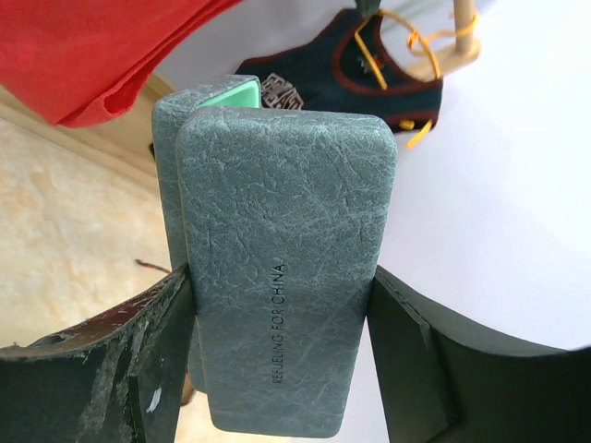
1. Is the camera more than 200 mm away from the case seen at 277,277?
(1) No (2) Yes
(1) No
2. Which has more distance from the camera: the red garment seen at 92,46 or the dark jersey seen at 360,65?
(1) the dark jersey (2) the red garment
(1) the dark jersey
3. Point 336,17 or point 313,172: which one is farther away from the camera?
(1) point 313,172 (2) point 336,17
(2) point 336,17
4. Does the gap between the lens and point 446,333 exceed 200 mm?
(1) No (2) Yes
(1) No
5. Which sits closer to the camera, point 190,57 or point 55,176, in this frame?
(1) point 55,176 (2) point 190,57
(1) point 55,176
